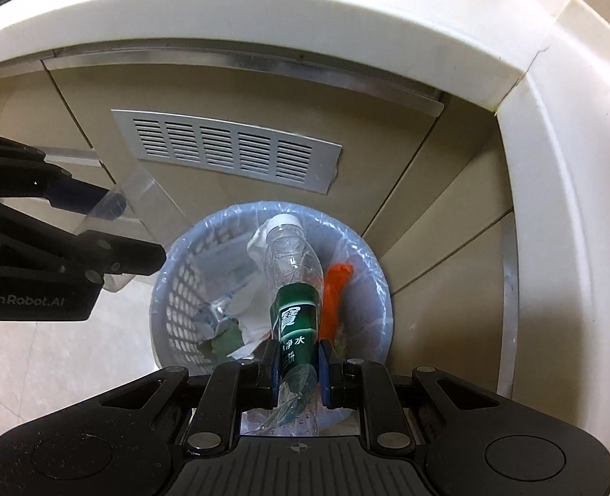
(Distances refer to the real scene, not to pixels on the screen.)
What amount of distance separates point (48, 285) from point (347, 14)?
174 millimetres

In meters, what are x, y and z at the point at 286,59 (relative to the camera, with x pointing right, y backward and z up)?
(-0.011, -0.191, 0.127)

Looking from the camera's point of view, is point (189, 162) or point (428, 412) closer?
point (428, 412)

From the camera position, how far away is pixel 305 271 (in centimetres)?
17.6

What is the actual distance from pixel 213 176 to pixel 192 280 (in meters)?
0.117

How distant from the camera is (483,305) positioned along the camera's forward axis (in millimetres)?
179

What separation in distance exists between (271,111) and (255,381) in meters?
0.210

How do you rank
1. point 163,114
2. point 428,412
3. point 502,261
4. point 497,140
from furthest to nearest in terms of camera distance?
point 163,114, point 497,140, point 502,261, point 428,412

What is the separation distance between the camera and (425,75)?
0.156 meters

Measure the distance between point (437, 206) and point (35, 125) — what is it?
0.479 m

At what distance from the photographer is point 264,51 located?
187 millimetres

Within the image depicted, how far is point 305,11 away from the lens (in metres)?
0.135

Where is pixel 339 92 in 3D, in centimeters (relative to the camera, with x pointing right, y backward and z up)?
(2.5, -21.0, 11.0)

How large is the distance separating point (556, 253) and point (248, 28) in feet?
0.612

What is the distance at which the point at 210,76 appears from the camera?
8.42 inches

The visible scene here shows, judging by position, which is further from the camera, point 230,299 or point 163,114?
point 230,299

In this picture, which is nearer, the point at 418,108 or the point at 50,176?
the point at 50,176

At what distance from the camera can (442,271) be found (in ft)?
0.829

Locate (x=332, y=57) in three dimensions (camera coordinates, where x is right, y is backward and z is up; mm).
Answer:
(18, -182, 122)

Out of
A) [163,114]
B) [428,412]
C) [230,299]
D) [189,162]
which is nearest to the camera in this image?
[428,412]

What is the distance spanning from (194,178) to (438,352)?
307 millimetres

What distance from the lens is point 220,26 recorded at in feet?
0.489

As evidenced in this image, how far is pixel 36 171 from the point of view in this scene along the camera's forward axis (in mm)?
124
